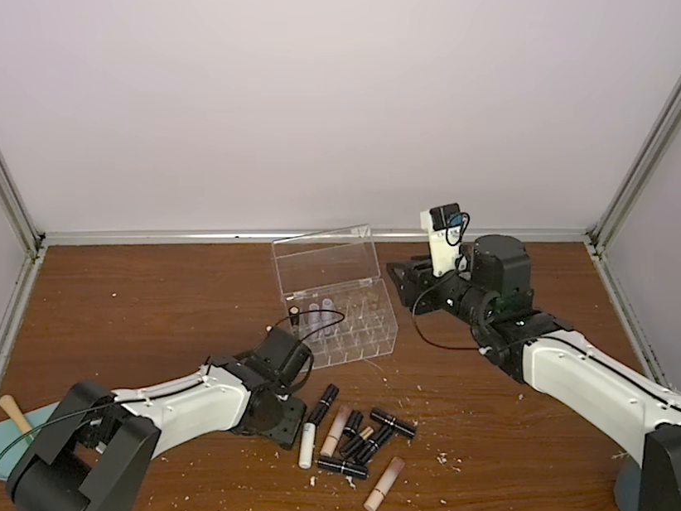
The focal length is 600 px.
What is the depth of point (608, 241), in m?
1.245
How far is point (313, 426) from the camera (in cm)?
94.9
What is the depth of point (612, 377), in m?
0.562
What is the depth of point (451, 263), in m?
0.801
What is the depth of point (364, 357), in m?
1.042
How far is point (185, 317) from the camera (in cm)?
111.5
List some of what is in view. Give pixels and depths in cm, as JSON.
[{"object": "black lipstick", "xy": [330, 393], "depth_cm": 98.7}, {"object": "black lipstick", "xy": [363, 456], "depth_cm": 91.7}]
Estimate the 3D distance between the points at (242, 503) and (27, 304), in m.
0.582
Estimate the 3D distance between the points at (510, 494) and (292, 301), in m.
0.451
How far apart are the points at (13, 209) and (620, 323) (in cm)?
118.9
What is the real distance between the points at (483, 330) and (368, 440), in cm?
31.2
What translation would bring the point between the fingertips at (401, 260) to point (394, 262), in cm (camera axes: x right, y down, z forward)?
-1.6, 0.5, -3.2
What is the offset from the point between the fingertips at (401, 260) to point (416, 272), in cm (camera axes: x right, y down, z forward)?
-0.1, 2.1, -10.3
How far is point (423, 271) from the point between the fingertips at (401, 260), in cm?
11.1
